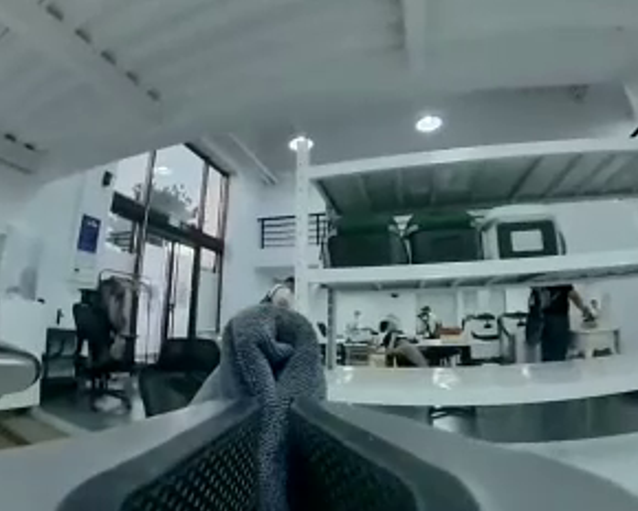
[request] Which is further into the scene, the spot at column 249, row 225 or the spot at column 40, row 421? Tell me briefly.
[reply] It would be the spot at column 249, row 225.
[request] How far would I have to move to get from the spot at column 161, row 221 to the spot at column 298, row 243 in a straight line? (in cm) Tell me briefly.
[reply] Roughly 447 centimetres.
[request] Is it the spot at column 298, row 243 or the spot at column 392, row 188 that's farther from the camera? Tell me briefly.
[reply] That's the spot at column 392, row 188.
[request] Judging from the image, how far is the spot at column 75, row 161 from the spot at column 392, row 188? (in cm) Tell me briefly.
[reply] My estimate is 299 centimetres.
